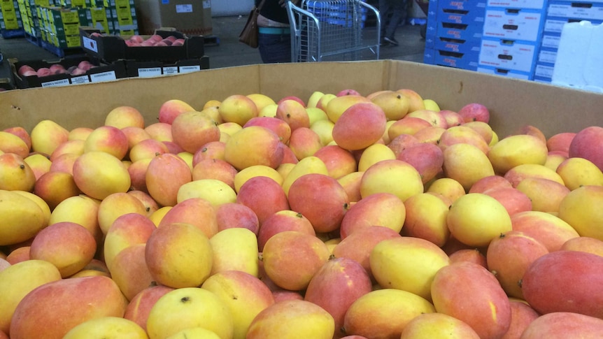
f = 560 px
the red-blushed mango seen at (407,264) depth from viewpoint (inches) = 30
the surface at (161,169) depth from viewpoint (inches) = 38
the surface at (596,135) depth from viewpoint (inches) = 40
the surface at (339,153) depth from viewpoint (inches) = 42
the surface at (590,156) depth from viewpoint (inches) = 40
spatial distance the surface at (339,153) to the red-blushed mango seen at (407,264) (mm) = 341
